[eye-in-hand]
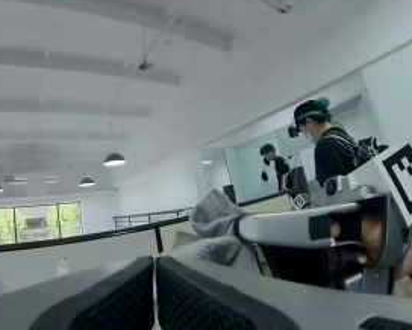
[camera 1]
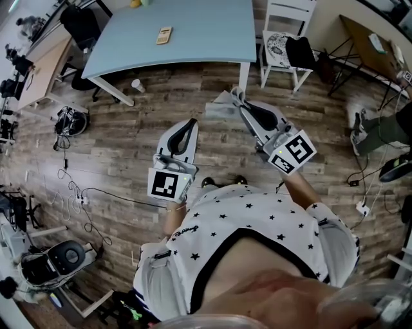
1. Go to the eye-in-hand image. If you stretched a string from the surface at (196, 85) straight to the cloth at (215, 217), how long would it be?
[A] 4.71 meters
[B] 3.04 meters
[A] 4.71 meters
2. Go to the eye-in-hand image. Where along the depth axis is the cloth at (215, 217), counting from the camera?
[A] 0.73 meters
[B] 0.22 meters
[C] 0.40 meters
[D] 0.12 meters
[B] 0.22 meters
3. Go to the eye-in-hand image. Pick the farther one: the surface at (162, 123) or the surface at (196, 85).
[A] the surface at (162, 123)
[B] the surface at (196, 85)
[A] the surface at (162, 123)
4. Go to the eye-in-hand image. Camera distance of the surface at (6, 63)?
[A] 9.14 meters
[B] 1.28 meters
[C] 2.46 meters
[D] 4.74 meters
[C] 2.46 meters
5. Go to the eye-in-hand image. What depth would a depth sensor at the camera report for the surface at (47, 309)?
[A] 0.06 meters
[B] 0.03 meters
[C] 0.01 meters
[A] 0.06 meters
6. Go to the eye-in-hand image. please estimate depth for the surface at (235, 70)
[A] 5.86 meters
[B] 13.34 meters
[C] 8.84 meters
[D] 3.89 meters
[D] 3.89 meters
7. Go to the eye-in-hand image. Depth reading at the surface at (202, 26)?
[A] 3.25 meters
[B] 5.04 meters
[A] 3.25 meters
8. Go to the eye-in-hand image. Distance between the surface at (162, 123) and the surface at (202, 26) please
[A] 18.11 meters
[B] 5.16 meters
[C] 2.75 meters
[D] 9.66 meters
[C] 2.75 meters
